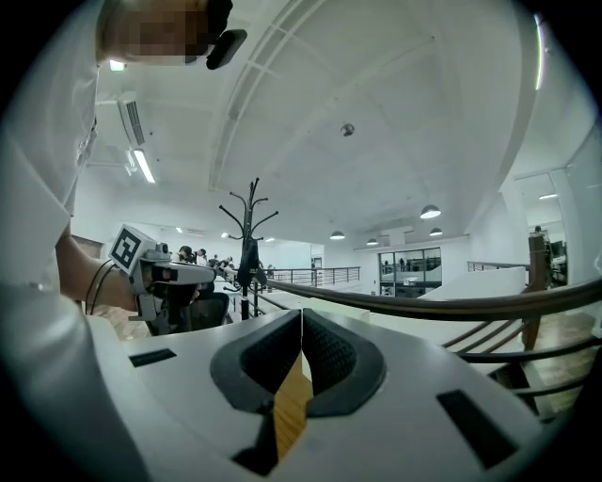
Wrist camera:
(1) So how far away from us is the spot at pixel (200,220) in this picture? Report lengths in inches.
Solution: 147.8 inches
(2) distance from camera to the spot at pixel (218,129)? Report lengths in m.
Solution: 1.895 meters
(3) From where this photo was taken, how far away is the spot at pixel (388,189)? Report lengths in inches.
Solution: 157.0 inches
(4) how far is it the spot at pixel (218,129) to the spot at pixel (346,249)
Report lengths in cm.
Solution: 621.7 centimeters
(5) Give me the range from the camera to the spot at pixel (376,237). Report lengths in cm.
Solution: 619.2 centimeters
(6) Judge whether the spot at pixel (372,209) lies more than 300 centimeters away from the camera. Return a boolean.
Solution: true
